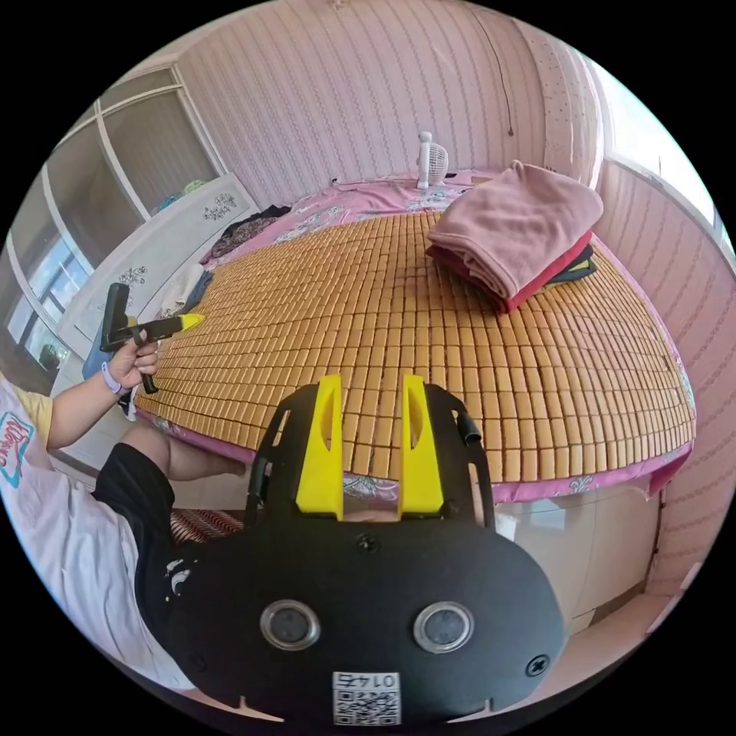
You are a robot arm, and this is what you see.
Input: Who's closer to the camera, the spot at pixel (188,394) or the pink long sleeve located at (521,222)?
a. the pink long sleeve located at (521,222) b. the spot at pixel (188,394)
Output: a.
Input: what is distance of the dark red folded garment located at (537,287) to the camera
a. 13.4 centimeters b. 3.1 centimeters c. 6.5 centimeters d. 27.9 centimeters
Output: d.
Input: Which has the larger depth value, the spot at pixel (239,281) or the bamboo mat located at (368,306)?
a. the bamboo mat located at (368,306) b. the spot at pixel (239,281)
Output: b.
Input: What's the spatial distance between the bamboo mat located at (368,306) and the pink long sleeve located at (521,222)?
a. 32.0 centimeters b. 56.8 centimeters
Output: a.
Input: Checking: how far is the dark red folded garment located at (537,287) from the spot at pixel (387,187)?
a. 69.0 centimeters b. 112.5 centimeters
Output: b.
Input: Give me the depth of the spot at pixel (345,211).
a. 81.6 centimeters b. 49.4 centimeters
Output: a.
